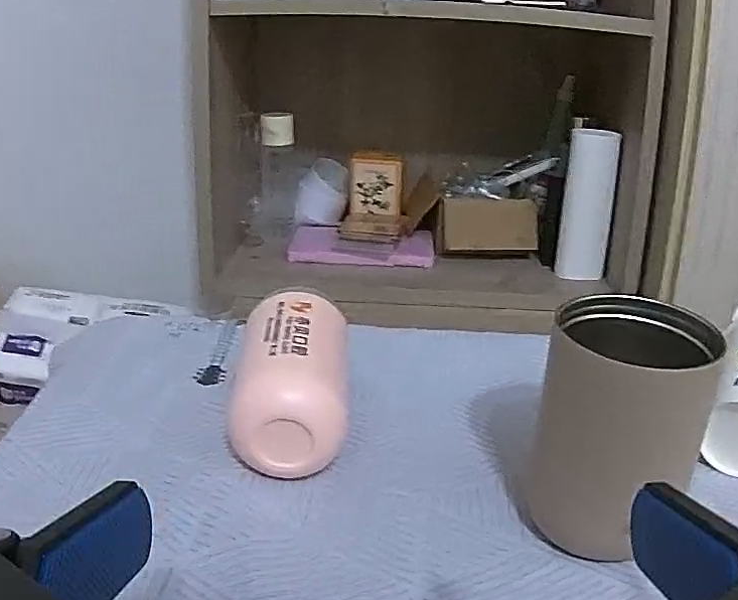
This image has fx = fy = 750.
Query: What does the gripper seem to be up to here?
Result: Possibly getting ready to handle the containers
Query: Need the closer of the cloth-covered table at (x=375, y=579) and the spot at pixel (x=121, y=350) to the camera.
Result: the cloth-covered table at (x=375, y=579)
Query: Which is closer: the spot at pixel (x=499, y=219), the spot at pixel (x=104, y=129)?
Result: the spot at pixel (x=499, y=219)
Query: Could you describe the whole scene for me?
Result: Two gripper fingers with blue pads reach over a surface covered in pale, patterned cloth, where a pink container with printed text lies on its side and an open taupe tumbler stands upright. Behind them is a wooden shelf holding assorted items, including a clear bottle with a pale cap, a cardboard box and a white cylinder.
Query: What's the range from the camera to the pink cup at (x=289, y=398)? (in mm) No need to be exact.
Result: 345 millimeters
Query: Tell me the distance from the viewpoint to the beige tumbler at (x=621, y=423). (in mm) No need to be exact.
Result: 282 millimeters
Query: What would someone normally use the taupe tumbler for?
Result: Holding drinks
